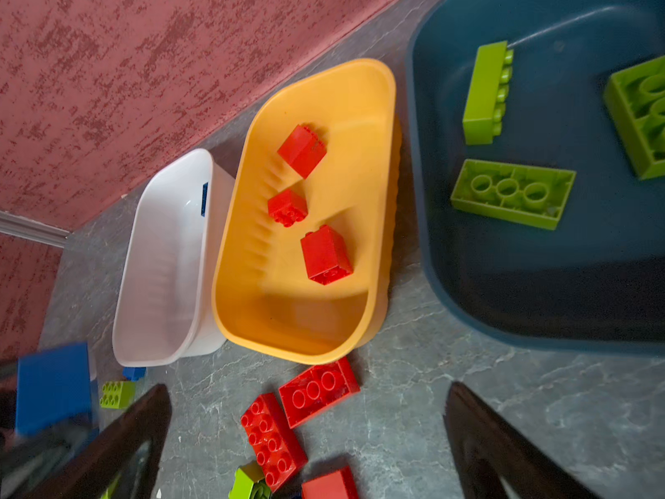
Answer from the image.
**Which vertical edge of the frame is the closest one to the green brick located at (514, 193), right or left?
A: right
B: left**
A

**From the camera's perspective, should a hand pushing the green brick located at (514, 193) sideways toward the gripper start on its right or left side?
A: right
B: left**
A

